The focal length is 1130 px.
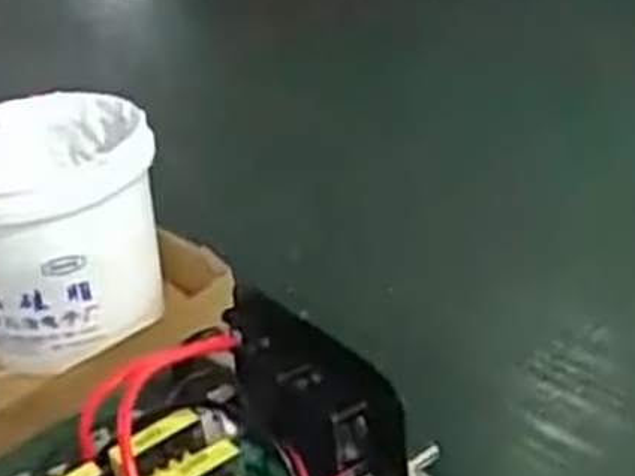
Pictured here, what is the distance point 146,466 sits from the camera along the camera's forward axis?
19.31 inches

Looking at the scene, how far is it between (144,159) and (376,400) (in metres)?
0.191

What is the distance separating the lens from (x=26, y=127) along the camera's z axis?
68.7 centimetres

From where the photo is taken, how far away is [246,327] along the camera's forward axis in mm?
542

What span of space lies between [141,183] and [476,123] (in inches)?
44.62

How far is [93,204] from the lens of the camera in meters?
0.581

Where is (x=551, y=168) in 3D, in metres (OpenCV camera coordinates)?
(0.341, -0.102, 1.645)

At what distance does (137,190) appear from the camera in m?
0.593

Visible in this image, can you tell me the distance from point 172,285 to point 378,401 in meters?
0.223

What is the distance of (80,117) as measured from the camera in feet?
2.162

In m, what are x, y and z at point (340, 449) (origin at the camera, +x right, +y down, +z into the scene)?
(0.010, 0.090, 0.493)

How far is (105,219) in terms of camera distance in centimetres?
58.5

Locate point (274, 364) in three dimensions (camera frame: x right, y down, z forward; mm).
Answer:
(-20, 59, 533)

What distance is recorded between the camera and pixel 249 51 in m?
1.171

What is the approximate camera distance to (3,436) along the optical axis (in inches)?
21.59
